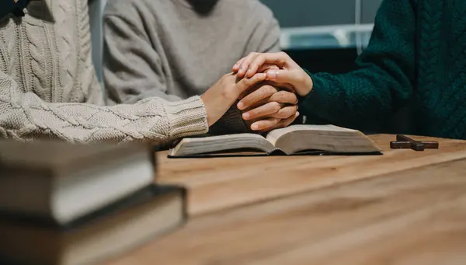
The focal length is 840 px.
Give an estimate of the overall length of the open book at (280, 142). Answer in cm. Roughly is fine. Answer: approx. 29 cm
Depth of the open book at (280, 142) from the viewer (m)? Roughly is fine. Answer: approx. 1.23 m
